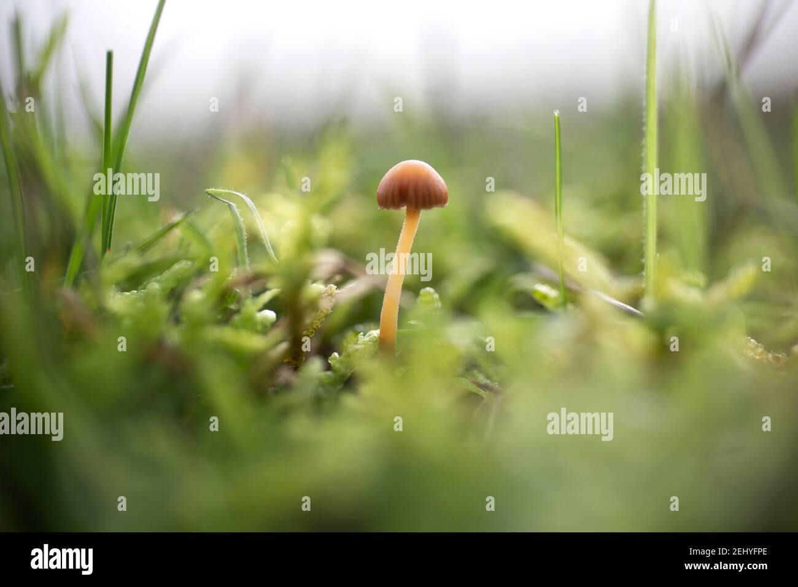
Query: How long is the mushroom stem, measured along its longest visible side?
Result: 0.026 m
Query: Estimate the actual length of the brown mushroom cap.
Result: 0.013 m
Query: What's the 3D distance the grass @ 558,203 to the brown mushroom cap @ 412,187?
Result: 0.027 m
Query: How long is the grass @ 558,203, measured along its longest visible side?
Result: 0.037 m
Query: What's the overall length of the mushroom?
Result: 0.035 m
